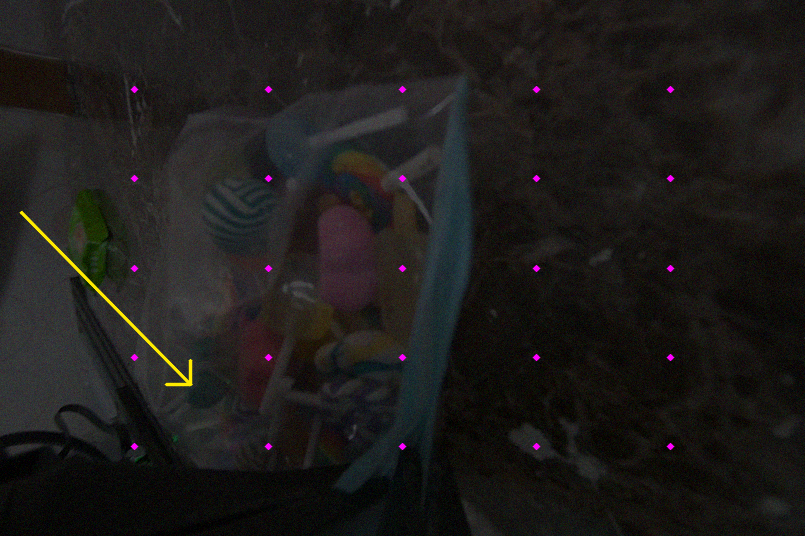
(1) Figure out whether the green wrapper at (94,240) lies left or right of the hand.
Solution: Left.
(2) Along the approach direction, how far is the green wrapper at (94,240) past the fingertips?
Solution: ~19.6 centimetres.
